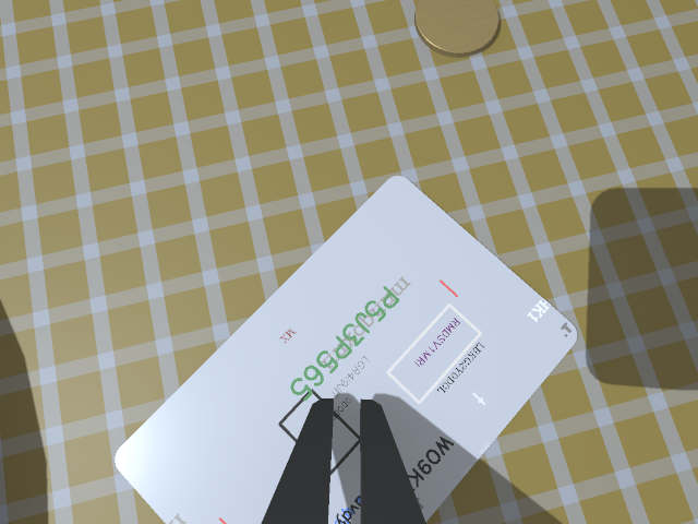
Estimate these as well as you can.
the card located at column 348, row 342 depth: 10.2 centimeters
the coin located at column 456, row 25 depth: 11.9 centimeters
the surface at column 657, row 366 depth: 10.3 centimeters
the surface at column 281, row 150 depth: 11.3 centimeters
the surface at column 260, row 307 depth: 10.4 centimeters
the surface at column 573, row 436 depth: 9.9 centimeters
